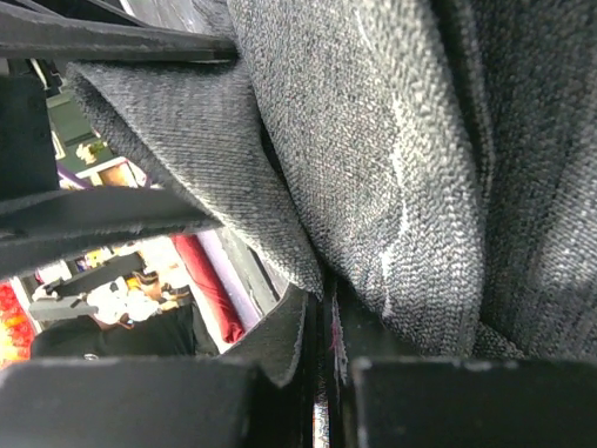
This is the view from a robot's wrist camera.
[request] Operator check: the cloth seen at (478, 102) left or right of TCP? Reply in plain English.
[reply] The answer is right.
